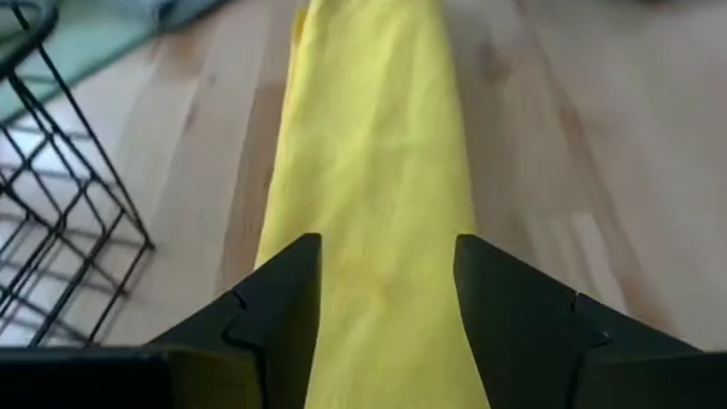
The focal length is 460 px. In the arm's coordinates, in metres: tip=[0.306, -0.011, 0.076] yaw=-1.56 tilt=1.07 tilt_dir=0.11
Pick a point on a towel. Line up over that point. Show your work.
Towel: pixel (372, 131)
Where the gripper would land: (414, 349)
Offset right in the image: about -0.011 m
Offset up in the image: about 0.101 m
Image right, in the arm's axes = (cos(yaw), sin(yaw)) = (cos(-1.56), sin(-1.56)) = (0.011, -1.000)
Image up, in the arm's axes = (-sin(yaw), cos(yaw)) = (1.000, 0.011)
Move = offset right * image right + offset up * image up = -0.011 * (0.011, -1.000) + 0.101 * (1.000, 0.011) = (0.101, 0.012) m
Goal = tip + move = (0.306, -0.011) + (0.101, 0.012) = (0.407, 0.001) m
Distance to move = sqrt(0.101^2 + 0.012^2) = 0.102 m
Lined up before the move (within 0.02 m)? 0.102 >= 0.02, so no
